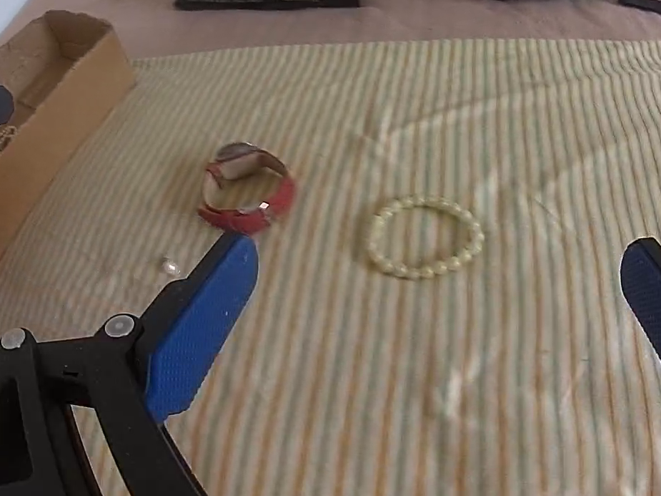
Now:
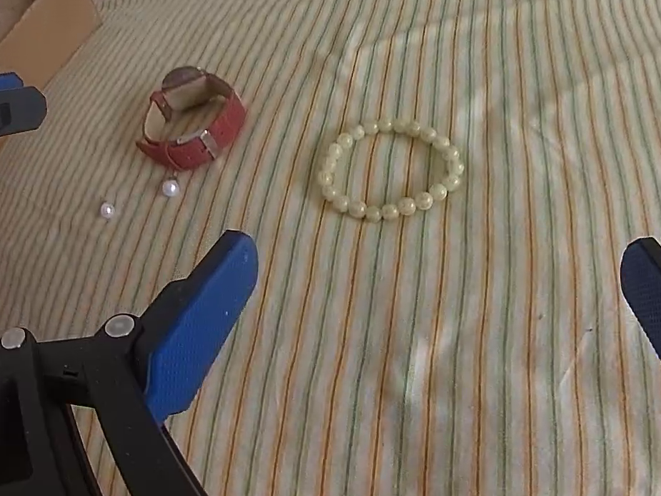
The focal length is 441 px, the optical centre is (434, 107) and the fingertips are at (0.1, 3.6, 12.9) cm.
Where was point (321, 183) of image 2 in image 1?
[367, 249]
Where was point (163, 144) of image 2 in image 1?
[226, 212]
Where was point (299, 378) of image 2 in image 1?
[358, 403]
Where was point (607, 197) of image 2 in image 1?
[597, 257]
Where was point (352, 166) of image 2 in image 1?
[393, 234]
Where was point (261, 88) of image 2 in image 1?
[306, 163]
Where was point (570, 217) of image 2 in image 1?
[568, 274]
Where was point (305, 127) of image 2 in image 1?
[349, 200]
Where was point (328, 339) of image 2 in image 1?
[380, 371]
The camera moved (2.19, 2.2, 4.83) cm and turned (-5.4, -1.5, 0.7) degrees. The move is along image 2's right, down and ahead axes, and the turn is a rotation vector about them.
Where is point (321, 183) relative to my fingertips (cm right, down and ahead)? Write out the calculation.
In image 1: (367, 249)
Lens distortion: small
With the camera's turn undone = (367, 249) rotated by (5.4, 1.5, -0.7) degrees = (382, 205)
Shift in x = 382 - 321 = 61 px
Pixels from centre = 382 - 434 = -52 px
Depth = (focal length * move right - pixels from centre * move ahead) / shift = (441 * 2.19 - (-52) * 4.83) / 61 = (965.79 - (-251.16)) / 61 = 1216.95 / 61 = 19.9 cm
Right of the camera: about -5.3 cm
Down from the camera: about 3.6 cm
From the fingertips = (right, down, depth) - fingertips = (-5.3, 3.6, 19.9) - (0.1, 3.6, 12.9) = (-5.4, 0.0, 7.0) cm
If I closed now, would that point be between the fingertips? no
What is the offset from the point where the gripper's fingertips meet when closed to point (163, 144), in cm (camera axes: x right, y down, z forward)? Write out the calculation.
In image 1: (226, 212)
Lens distortion: too large to triangulate
Depth by eye: about 19.0 cm
Right of the camera: about -13.6 cm
Down from the camera: about 1.8 cm
From the fingertips = (right, down, depth) - fingertips = (-13.6, 1.8, 19.0) - (0.1, 3.6, 12.9) = (-13.7, -1.8, 6.1) cm
If I closed now, would that point be between the fingertips? no
